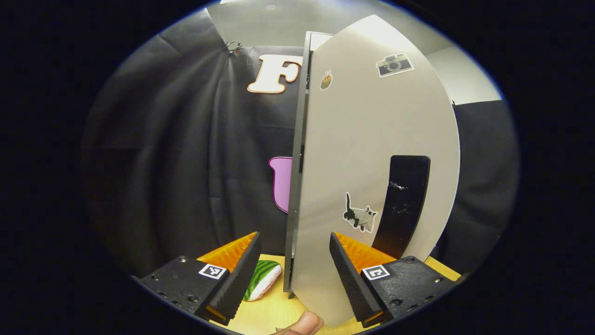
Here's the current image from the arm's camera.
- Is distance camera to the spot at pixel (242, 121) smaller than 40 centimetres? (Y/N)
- N
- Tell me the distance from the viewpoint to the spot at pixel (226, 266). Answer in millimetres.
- about 71 millimetres
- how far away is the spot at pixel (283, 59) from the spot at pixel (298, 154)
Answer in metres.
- about 0.666 metres
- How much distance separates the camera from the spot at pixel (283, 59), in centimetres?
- about 55.7 centimetres
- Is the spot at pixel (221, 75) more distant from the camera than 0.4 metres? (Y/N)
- Y
